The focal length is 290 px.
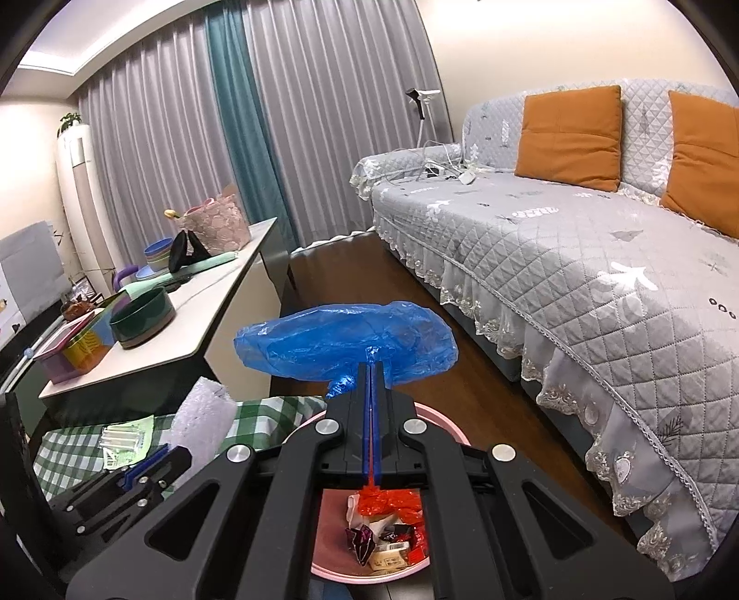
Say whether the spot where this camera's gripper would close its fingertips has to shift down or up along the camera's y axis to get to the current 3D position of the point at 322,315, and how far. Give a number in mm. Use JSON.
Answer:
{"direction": "up", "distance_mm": 31}

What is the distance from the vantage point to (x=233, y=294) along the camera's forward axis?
0.523m

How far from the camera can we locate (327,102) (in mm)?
1735

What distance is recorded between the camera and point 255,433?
1.020ft

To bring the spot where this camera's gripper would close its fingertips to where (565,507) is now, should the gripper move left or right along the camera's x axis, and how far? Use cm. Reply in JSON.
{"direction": "right", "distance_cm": 4.5}

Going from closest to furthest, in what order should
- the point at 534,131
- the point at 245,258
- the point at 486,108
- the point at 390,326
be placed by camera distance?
the point at 390,326 → the point at 245,258 → the point at 534,131 → the point at 486,108

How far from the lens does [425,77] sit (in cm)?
172.0

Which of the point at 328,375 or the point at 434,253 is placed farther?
the point at 434,253

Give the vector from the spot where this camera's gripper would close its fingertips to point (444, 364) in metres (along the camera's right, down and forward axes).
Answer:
(0.036, -0.006, 0.006)

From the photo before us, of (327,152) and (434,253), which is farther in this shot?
(327,152)

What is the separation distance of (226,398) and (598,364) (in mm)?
433

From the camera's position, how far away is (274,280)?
0.951m

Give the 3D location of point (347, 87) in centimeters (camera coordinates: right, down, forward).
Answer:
(-16.6, -164.5, 169.8)

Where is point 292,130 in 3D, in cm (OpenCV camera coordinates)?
(-57.8, -129.0, 178.8)

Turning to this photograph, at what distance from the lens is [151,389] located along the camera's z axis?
1.087 feet

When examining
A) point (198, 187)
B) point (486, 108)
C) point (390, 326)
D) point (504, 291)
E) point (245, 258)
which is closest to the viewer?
point (390, 326)

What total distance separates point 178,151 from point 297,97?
1.019 meters

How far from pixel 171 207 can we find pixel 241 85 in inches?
43.67

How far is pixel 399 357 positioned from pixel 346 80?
231.8cm

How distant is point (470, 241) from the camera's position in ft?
1.926

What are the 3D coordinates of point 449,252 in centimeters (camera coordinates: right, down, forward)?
(20.9, -13.2, 71.8)

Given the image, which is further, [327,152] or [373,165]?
[327,152]

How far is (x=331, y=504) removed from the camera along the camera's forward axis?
15.05 inches

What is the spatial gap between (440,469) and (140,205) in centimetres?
265.3

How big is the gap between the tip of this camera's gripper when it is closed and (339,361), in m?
0.018

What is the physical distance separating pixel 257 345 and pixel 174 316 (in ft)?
1.491

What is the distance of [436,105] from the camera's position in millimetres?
1781
